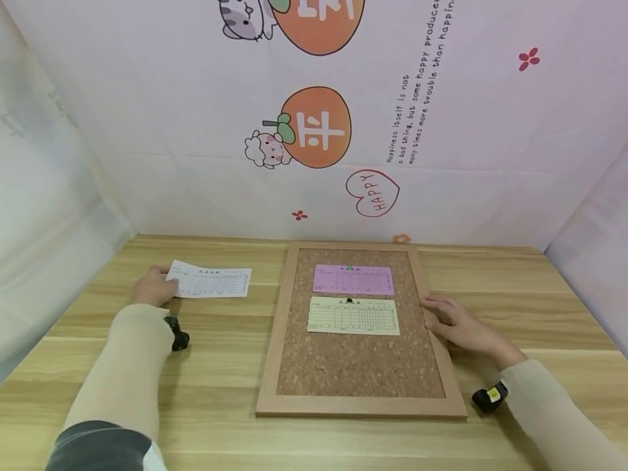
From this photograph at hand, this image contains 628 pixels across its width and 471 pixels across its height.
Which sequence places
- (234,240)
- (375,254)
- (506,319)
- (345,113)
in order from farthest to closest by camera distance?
(234,240), (375,254), (506,319), (345,113)

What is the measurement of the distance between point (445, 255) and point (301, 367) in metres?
0.431

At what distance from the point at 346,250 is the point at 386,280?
13.2cm

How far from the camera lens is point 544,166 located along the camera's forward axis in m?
0.568

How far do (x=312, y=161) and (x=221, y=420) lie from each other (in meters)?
0.483

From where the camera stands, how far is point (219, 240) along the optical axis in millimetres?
780

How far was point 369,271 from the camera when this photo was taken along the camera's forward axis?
0.662 metres

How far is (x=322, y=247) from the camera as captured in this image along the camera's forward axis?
732 millimetres

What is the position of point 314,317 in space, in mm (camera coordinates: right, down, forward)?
(2, 166, 568)

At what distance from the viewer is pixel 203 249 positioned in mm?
749

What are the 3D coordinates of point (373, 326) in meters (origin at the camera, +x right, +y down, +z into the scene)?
(0.107, 0.181, 0.549)

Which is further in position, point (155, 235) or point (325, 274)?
point (155, 235)

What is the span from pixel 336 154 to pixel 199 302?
41.1 centimetres

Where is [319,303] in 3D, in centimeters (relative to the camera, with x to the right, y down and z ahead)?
(1.0, 14.4, 59.6)

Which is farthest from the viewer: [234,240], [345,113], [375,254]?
[234,240]

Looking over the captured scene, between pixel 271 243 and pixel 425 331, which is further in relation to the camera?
pixel 271 243

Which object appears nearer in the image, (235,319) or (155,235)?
(235,319)

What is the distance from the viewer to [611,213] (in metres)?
0.577

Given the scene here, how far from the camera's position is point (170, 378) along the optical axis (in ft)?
1.642

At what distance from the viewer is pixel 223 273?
678 millimetres

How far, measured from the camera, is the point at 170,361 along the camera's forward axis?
0.521m

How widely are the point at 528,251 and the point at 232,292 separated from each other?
0.709 m

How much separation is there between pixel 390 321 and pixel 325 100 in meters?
0.439
